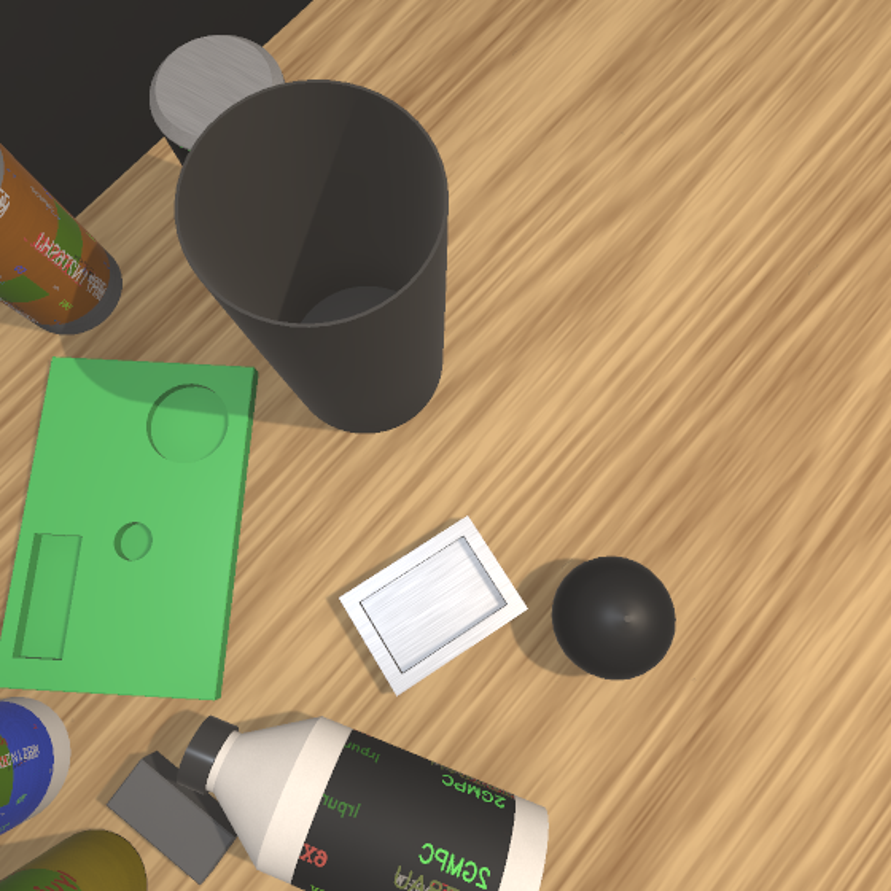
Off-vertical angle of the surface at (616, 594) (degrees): 67 deg
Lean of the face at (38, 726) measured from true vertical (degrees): 0 deg
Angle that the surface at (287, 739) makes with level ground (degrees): 63 deg
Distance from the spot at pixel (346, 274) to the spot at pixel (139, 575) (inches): 7 in
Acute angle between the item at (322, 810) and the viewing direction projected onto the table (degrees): 68 deg
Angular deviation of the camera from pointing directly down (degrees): 12 deg
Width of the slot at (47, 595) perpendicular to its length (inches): 1 in
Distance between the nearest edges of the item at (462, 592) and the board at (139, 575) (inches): 2 in
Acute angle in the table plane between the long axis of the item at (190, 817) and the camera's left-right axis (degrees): 36 deg
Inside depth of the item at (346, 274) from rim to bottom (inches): 6 in
